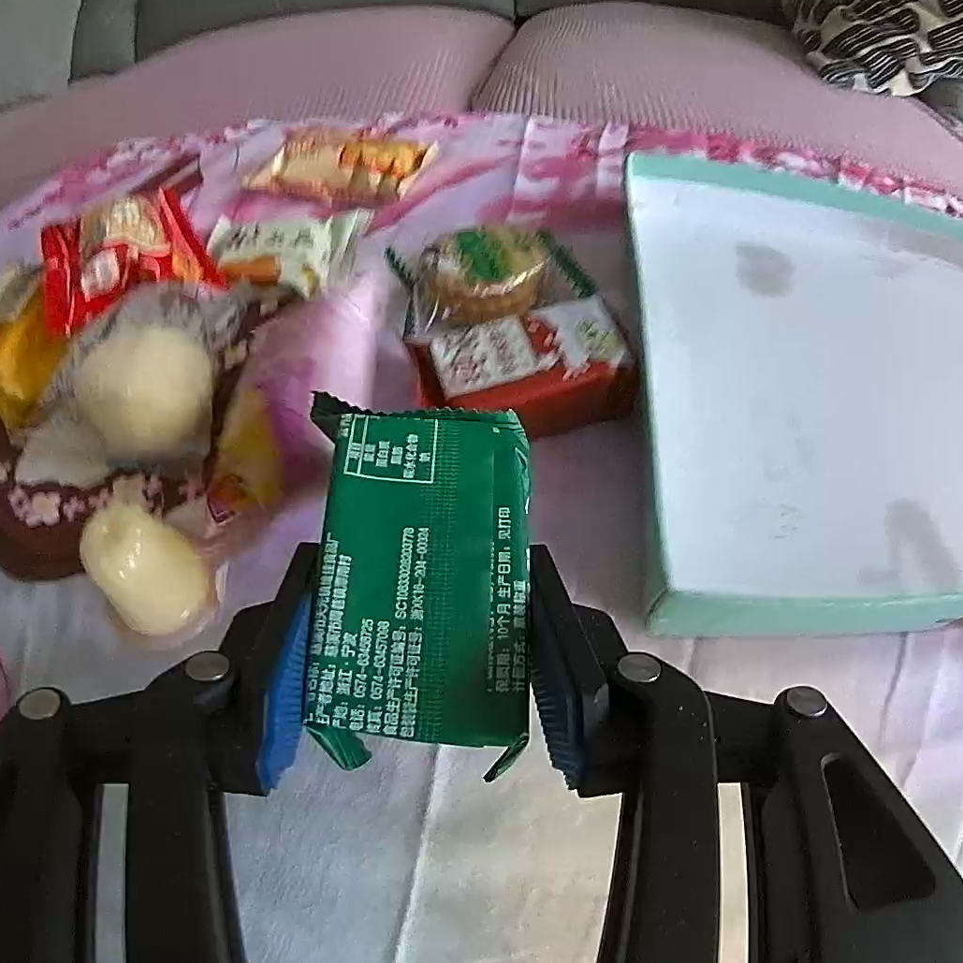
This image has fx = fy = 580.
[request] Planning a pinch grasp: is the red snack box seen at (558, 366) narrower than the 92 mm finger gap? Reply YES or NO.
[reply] YES.
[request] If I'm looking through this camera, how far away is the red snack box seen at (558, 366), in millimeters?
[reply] 183 mm.
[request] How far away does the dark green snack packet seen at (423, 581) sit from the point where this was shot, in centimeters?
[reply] 10.3 cm.
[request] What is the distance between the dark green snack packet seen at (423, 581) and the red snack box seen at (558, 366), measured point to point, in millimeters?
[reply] 102 mm.
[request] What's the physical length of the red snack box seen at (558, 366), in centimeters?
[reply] 7.1 cm.
